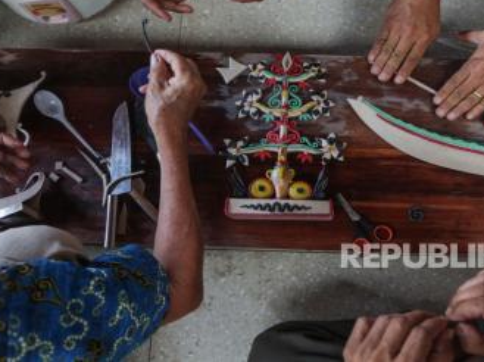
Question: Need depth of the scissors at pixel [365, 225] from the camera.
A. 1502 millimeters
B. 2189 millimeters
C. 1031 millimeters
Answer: A. 1502 millimeters

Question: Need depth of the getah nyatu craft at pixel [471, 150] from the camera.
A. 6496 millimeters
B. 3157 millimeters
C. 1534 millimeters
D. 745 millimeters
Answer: C. 1534 millimeters

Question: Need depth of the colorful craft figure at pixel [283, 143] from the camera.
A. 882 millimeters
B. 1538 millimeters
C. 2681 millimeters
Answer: B. 1538 millimeters

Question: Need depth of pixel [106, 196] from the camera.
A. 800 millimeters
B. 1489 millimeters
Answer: B. 1489 millimeters

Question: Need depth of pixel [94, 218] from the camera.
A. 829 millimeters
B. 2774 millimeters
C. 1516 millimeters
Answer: C. 1516 millimeters

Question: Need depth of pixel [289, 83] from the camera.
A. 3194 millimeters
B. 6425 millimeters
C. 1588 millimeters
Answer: C. 1588 millimeters

